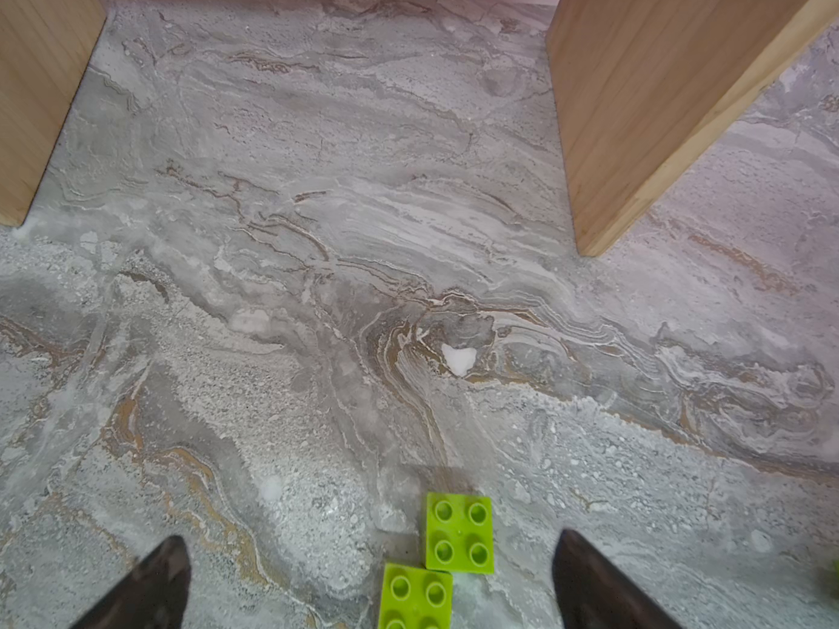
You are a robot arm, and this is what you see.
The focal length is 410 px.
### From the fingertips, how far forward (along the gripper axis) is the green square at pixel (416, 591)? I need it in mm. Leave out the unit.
53

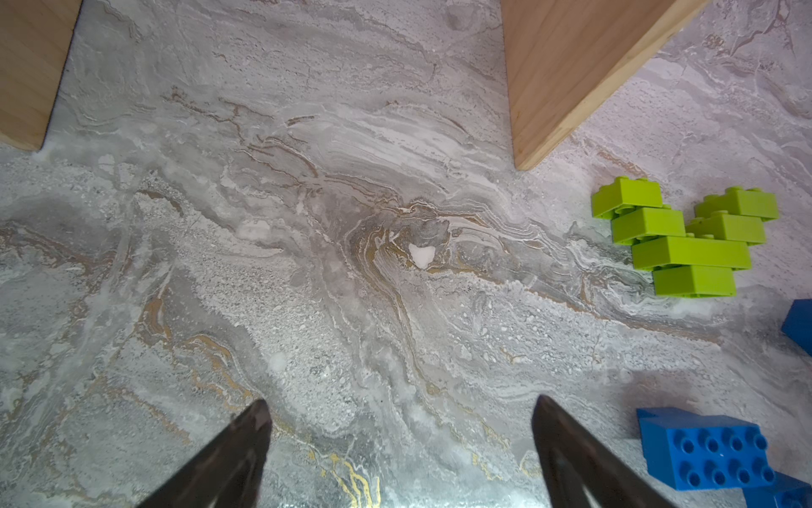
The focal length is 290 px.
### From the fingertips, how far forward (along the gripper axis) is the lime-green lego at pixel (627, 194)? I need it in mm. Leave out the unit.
145

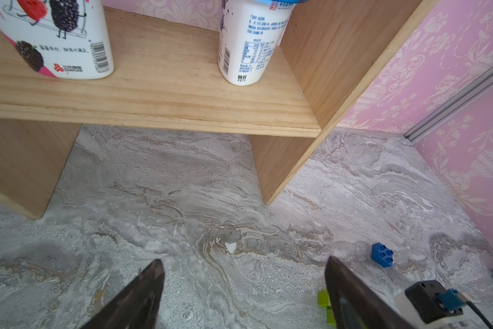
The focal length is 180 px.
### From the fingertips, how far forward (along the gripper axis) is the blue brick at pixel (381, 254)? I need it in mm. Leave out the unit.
194

